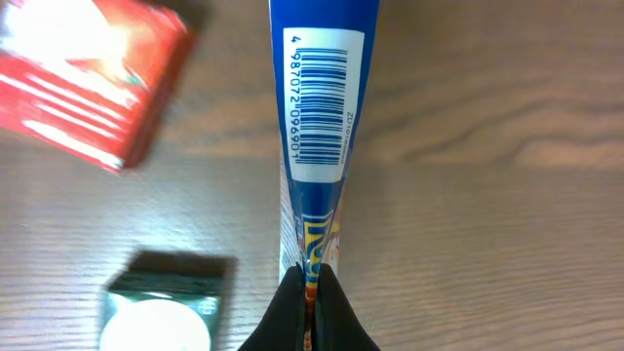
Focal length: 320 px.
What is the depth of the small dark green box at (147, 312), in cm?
17.0
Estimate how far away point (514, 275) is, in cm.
22.5
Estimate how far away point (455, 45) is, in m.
0.200
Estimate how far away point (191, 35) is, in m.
0.180
